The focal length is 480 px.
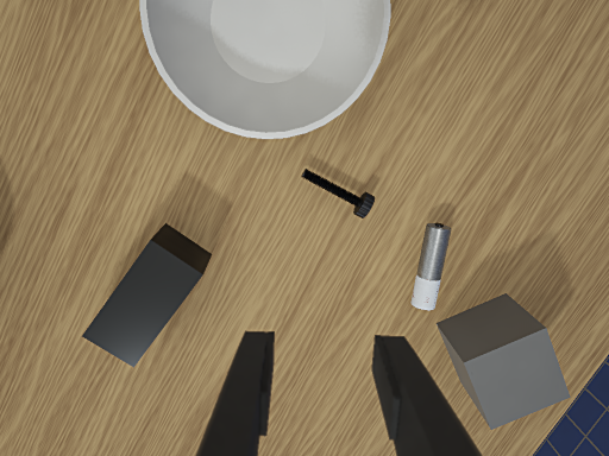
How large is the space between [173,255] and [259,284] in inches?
2.44

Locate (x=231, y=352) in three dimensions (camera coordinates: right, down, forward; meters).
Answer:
(-0.046, 0.077, 0.299)

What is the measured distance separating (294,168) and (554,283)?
17.7 centimetres

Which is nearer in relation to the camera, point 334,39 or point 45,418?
point 334,39

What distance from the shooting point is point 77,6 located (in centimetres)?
24.4

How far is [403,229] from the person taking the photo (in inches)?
11.18

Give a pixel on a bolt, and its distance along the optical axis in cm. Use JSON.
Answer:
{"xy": [343, 194], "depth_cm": 26.7}

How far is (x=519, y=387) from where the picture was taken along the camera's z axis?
26.2 centimetres

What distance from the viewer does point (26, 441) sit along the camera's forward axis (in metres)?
0.308

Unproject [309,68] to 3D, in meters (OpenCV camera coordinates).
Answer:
(0.003, -0.084, 0.253)

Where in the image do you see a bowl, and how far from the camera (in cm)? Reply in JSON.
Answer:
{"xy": [267, 58], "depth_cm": 25.1}

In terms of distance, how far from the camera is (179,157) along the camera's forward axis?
266 mm

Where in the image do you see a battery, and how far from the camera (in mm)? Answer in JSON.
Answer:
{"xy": [431, 266], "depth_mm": 276}

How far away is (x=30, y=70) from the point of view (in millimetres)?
251

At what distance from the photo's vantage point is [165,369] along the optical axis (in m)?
0.300

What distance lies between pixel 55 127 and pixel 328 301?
182 mm

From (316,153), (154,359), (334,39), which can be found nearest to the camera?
(334,39)

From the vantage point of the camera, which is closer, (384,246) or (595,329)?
(384,246)

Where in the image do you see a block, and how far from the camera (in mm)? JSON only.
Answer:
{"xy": [148, 295], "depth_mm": 250}

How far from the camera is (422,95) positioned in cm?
26.4

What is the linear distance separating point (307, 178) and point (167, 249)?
0.084m
